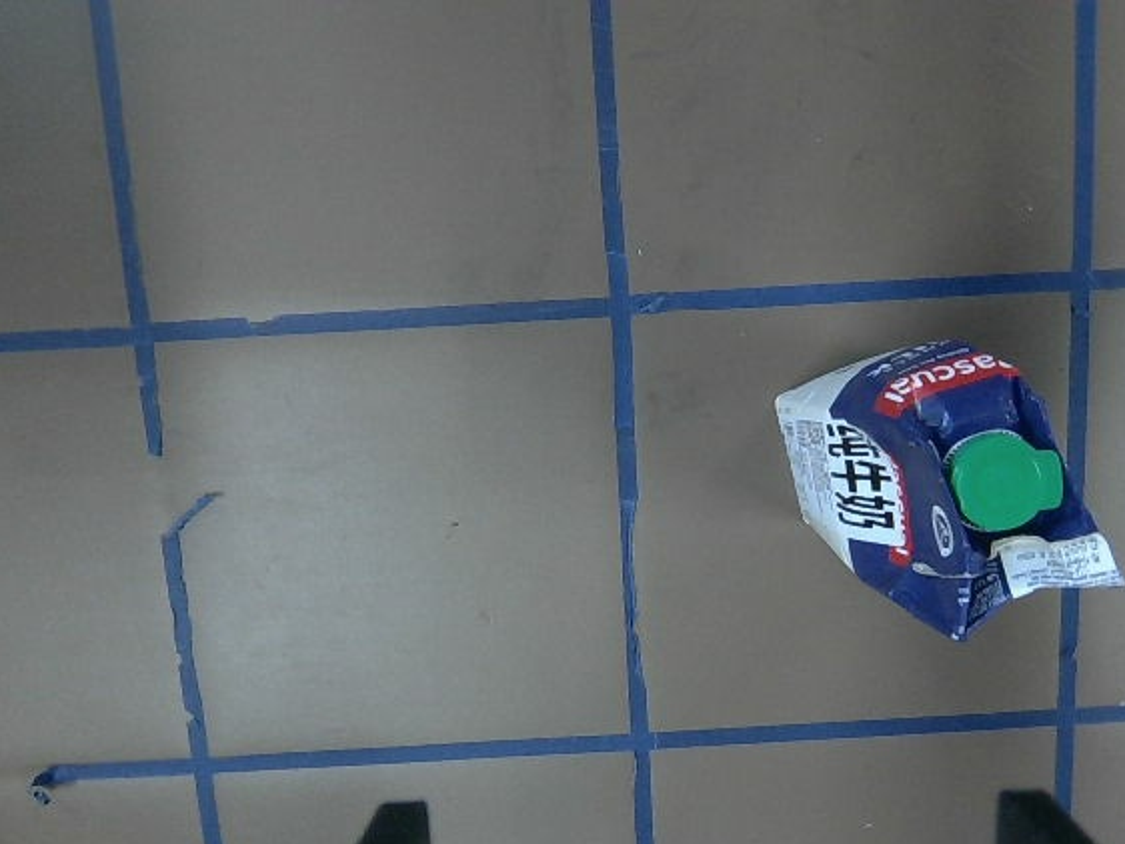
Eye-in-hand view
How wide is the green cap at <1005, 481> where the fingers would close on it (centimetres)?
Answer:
Around 3.5 cm, I'd say.
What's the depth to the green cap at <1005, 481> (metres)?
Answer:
The depth is 0.297 m.
